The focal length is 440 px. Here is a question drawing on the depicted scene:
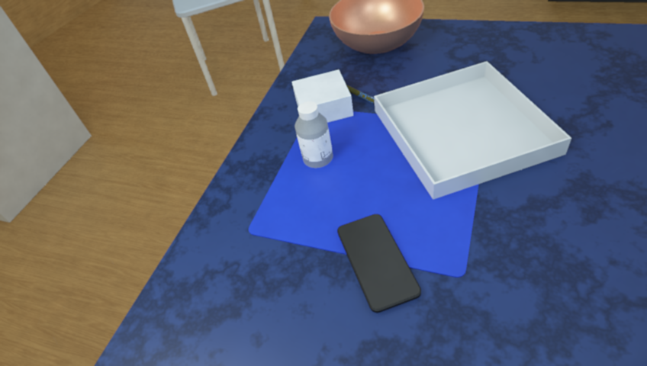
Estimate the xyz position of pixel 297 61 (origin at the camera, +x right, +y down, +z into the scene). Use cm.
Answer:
(-5.8, -26.8, 97.6)

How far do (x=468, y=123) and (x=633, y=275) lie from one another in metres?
0.33

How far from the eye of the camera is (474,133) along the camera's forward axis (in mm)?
741

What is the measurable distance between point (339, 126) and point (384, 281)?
0.33 m

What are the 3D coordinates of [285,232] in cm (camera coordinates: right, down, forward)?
(-5.6, 7.3, 66.1)

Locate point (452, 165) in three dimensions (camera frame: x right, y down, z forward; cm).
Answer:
(20.4, -2.8, 69.9)

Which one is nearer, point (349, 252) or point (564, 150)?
point (349, 252)

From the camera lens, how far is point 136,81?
99.11 inches

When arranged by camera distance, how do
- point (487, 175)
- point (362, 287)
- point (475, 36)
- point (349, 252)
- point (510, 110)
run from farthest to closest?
point (475, 36)
point (510, 110)
point (487, 175)
point (349, 252)
point (362, 287)

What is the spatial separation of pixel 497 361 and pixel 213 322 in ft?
1.15

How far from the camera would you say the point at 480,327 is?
527 millimetres

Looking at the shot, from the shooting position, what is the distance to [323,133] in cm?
69.6

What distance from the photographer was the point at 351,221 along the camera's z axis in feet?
2.15

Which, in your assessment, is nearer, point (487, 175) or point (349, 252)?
point (349, 252)

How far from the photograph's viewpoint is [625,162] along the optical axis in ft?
2.17

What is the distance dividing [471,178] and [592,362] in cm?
27.6

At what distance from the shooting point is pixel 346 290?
58.5 centimetres

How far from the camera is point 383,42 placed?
87.8 centimetres

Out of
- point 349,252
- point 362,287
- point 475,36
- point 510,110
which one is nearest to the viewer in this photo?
point 362,287

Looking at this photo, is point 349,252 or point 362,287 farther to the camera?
point 349,252

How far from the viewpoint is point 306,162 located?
74.4cm

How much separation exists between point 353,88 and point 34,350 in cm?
138.3

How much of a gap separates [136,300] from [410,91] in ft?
1.86
